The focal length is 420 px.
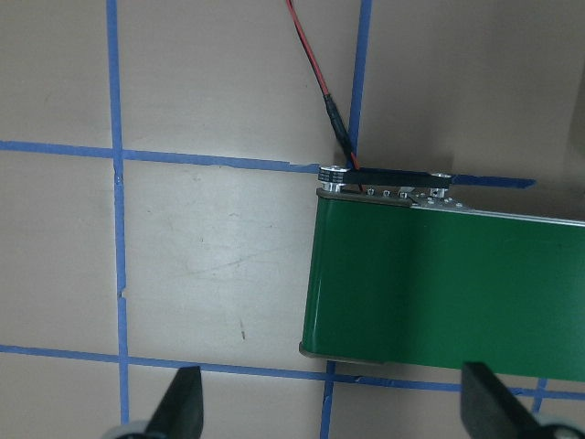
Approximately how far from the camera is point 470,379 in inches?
5.34

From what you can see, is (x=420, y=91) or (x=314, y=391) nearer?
(x=420, y=91)

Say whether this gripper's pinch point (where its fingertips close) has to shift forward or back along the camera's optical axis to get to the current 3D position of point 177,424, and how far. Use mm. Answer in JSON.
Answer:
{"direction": "back", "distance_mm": 43}

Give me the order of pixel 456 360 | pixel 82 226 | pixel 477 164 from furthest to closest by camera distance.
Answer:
1. pixel 82 226
2. pixel 477 164
3. pixel 456 360

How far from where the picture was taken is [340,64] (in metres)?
0.41

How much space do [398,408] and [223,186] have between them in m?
0.33

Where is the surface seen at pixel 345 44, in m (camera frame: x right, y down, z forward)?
(0.047, -0.167, 0.401)

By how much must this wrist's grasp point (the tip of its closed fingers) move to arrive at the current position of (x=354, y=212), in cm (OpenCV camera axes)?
(3.9, -6.5, 20.6)

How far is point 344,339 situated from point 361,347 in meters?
0.02

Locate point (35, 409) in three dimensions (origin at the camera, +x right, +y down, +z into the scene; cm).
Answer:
(-31.8, 23.1, 51.7)

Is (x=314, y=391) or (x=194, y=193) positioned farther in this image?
(x=314, y=391)

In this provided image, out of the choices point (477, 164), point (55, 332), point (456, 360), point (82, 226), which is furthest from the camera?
point (55, 332)

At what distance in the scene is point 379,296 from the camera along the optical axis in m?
0.38

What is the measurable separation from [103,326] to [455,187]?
416 mm

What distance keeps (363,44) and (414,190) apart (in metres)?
0.15

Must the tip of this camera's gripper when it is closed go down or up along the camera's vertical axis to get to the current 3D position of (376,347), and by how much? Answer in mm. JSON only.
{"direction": "down", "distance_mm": 60}

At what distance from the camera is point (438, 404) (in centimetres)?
49.3

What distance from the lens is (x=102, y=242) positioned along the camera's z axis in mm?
461

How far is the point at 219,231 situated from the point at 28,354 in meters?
0.28

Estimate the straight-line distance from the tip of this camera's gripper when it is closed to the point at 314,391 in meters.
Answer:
0.36

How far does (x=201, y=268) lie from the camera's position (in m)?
0.46

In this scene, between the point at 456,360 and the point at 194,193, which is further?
the point at 194,193

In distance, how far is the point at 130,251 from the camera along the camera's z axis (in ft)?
1.52

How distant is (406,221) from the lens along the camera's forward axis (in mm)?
367

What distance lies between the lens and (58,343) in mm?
493

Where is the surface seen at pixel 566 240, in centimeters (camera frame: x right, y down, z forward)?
(23.6, 1.7, 36.8)

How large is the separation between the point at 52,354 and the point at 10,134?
25.3 centimetres
